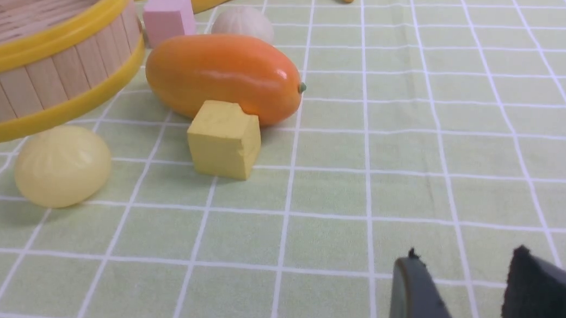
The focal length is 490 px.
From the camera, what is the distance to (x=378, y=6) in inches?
19.02

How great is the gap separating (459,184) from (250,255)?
0.136 metres

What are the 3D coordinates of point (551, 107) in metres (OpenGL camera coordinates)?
(0.190, 0.036, -0.358)

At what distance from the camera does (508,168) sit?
31.4 centimetres

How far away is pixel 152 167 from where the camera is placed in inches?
12.80

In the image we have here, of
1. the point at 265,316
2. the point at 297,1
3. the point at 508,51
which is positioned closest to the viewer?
the point at 265,316

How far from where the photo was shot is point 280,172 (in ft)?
1.043

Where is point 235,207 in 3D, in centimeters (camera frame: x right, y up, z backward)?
(-2.9, -2.9, -29.7)

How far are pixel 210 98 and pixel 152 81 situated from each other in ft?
0.180

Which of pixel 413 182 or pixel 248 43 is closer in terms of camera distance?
pixel 413 182

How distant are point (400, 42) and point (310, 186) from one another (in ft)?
0.624

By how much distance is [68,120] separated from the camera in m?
0.364

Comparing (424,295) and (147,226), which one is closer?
(424,295)

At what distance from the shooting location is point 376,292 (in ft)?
0.825

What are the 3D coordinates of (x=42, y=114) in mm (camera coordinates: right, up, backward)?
(-172, 32, -352)

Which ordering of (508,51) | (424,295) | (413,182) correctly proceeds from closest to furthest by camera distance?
(424,295) → (413,182) → (508,51)

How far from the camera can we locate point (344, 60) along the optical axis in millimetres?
414

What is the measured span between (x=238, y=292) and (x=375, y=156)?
13.2 cm

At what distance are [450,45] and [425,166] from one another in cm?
15.5

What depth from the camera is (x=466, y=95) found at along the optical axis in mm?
372

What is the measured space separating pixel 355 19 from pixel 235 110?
206 millimetres

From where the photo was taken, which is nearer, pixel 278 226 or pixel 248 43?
pixel 278 226

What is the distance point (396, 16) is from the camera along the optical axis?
0.466m
